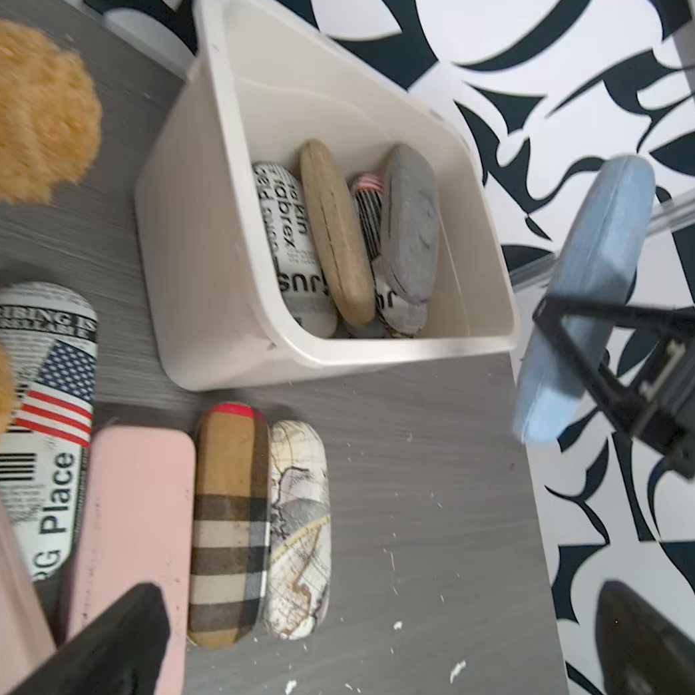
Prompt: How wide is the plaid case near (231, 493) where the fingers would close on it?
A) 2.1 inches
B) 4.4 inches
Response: A)

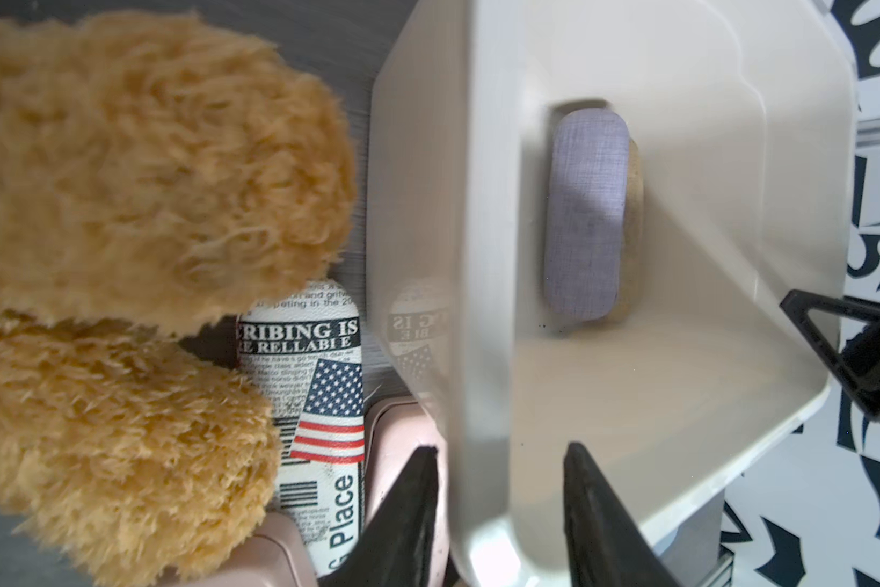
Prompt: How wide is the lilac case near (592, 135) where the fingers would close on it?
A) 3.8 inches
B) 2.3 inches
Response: B)

